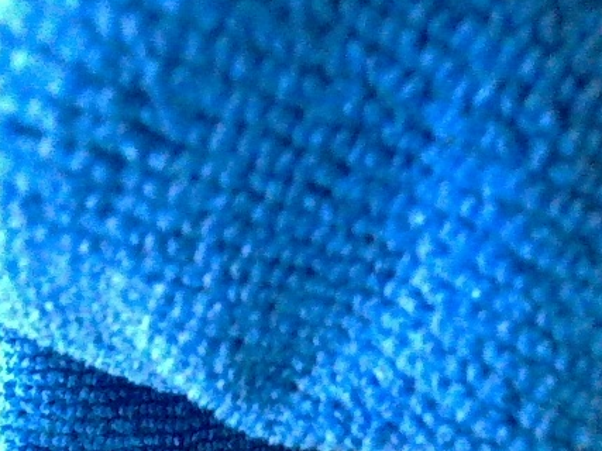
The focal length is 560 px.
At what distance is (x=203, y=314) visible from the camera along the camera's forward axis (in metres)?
0.06

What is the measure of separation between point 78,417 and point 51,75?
1.64 inches

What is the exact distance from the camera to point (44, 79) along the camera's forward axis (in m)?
0.05

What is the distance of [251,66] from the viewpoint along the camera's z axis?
0.06 metres

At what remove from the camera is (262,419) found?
6.3cm

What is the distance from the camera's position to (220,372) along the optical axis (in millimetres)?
60

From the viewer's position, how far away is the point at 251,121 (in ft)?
0.19

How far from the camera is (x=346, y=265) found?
0.06 meters

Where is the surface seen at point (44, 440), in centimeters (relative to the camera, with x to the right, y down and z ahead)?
(-3.2, 2.7, 7.0)

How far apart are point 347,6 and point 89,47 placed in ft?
0.08

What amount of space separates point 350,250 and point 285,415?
2.1 cm

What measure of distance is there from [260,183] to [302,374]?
0.84 inches

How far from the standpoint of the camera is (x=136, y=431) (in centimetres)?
7.4

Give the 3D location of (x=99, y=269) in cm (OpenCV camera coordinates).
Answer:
(-2.1, 0.5, 5.9)

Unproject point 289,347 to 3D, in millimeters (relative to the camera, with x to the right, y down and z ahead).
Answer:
(-1, 13, 60)

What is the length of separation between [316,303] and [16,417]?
1.61 inches

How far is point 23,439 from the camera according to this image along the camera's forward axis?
7.0cm

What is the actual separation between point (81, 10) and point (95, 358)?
0.04m
